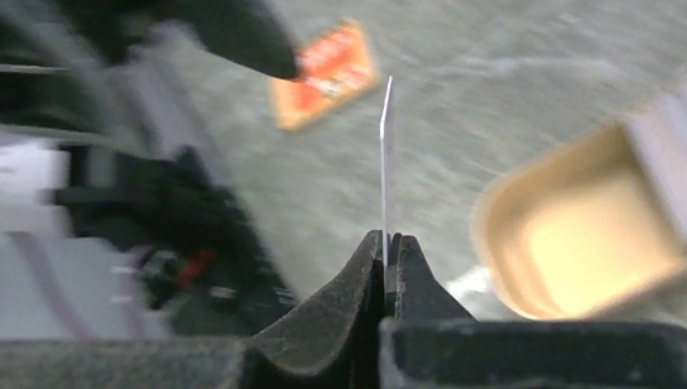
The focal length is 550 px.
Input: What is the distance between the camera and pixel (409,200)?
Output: 44.8 centimetres.
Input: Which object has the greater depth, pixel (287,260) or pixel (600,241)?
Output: Pixel (287,260).
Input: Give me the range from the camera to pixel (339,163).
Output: 50.2 centimetres.
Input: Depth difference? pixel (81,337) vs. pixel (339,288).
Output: 55.6 centimetres.
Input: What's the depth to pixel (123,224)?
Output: 45.8 centimetres.
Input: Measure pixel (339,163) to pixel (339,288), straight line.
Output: 40.3 centimetres.
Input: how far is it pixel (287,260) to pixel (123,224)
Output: 13.6 centimetres.
